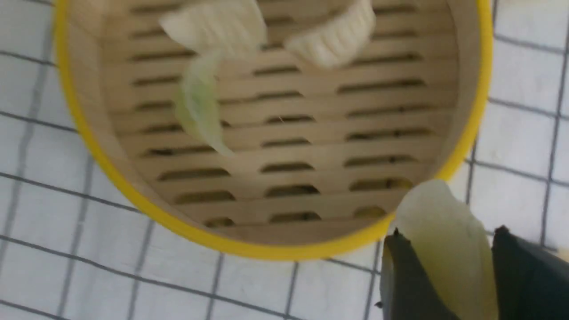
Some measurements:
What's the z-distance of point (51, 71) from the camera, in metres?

~0.260 m.

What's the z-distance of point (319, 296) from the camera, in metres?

~0.248 m.

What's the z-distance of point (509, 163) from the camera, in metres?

~0.246 m.

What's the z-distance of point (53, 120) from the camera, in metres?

~0.259 m.

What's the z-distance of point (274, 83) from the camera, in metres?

~0.228 m.

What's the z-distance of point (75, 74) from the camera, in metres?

~0.220 m.

